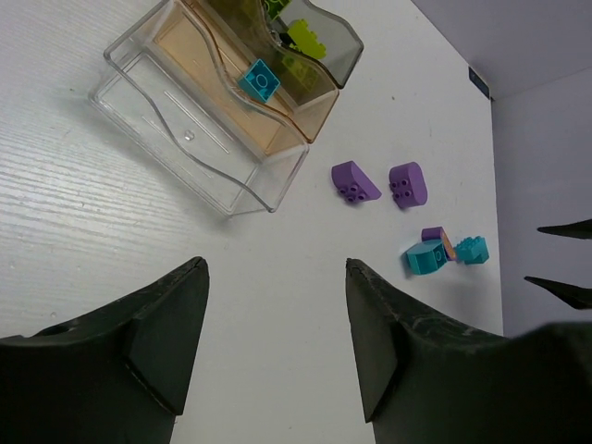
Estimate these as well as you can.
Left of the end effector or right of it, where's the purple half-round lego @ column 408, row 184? right
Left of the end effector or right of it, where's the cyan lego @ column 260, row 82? left
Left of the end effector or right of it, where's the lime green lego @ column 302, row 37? right
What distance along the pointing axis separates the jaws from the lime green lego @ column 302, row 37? 322 mm
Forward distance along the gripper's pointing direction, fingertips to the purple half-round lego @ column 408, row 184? 281 mm
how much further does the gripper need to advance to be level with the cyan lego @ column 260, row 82 261 mm
